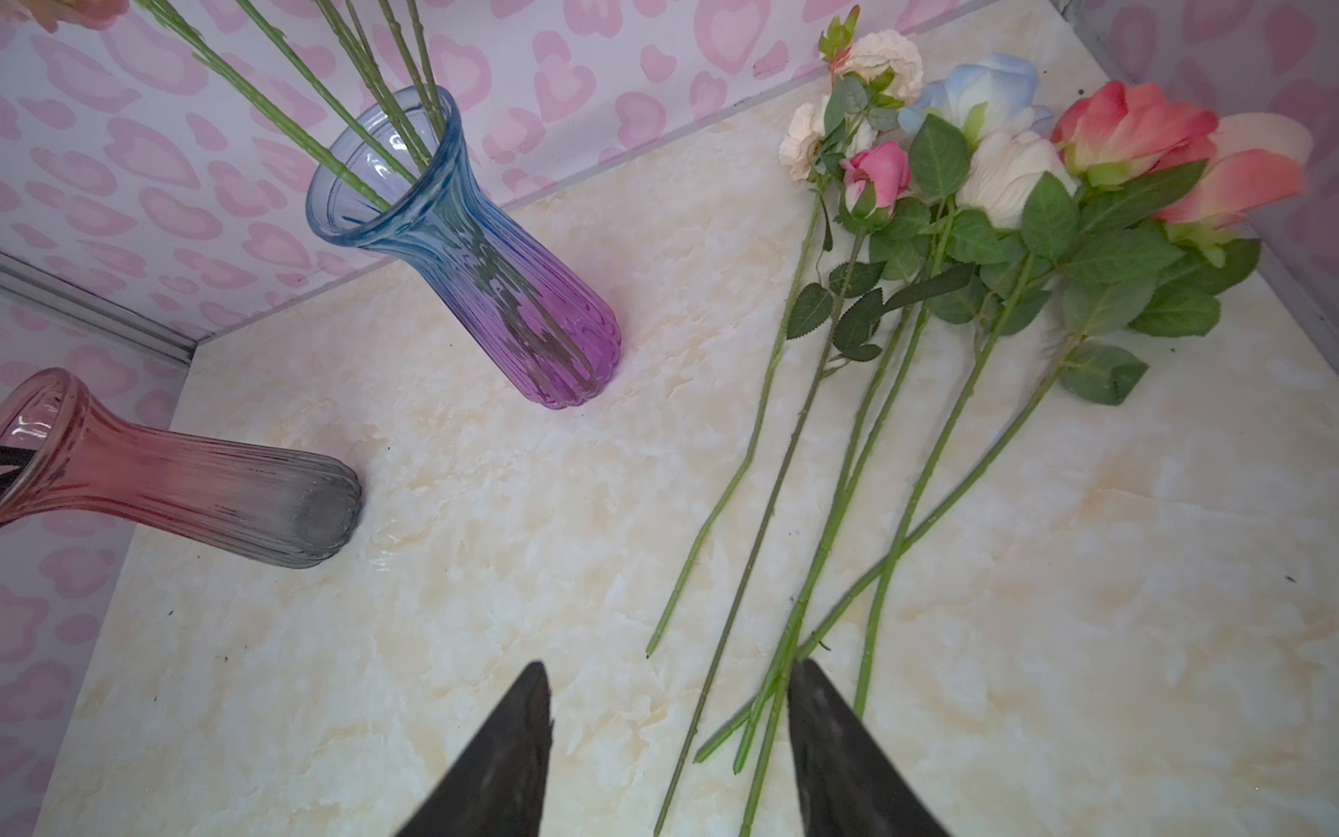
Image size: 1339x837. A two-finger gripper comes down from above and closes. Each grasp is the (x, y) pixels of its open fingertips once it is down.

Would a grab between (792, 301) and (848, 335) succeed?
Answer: Yes

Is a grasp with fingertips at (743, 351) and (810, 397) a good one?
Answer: No

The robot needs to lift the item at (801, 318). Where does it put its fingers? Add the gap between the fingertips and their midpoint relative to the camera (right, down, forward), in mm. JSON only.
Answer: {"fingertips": [[777, 313], [850, 342]], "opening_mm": 62, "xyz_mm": [115, -67, 364]}

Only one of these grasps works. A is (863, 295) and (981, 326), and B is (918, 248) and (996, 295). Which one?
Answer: A

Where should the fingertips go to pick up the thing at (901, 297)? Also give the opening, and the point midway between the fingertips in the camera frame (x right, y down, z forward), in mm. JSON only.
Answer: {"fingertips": [[870, 286], [951, 347]], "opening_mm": 71, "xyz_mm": [175, -70, 336]}

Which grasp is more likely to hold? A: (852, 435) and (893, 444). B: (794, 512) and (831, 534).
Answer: A

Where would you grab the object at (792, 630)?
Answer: [[840, 462], [879, 478]]

